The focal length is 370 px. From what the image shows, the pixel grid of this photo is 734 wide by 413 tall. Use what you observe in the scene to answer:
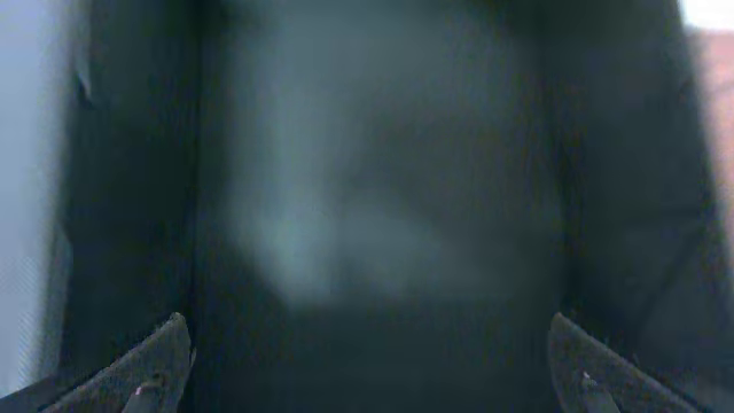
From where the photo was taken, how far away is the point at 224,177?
0.18 meters

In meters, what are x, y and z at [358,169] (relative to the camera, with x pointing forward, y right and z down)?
(0.181, -0.002, -0.017)

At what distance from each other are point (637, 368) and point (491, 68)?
162mm

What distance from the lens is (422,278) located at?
174 millimetres

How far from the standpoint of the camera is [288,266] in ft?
0.56

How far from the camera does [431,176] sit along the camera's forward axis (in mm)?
182

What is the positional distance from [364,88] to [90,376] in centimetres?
15.9

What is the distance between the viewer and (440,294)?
17.3cm

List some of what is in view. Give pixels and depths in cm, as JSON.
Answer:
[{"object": "box", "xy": [379, 207], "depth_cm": 17.9}]

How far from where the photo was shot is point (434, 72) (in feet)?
0.62

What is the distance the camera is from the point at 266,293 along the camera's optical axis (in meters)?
0.17

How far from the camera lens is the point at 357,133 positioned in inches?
7.23

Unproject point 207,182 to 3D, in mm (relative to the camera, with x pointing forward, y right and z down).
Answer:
(176, -74, -10)

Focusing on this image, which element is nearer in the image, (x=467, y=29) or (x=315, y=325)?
(x=315, y=325)

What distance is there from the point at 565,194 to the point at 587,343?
0.12 meters

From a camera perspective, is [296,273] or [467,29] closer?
[296,273]
